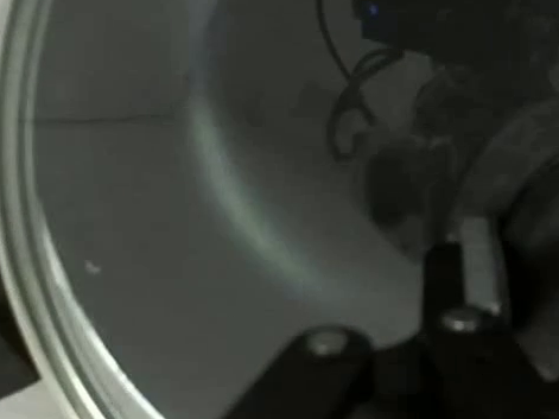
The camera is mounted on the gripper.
depth of the spot at pixel <91, 40> = 8.0 inches.
the spot at pixel <162, 374> distance to camera = 8.5 inches.
the spot at pixel <444, 296> to the spot at pixel <80, 379> straight line = 4.2 inches.
distance between the spot at pixel <169, 416> and the spot at pixel <67, 72> = 3.2 inches.
sensor-to-spot at pixel <67, 72> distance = 8.0 inches.
depth reading for the spot at pixel <169, 416> = 8.5 inches.
range the spot at pixel <91, 40> to the spot at pixel <86, 328> = 2.5 inches.
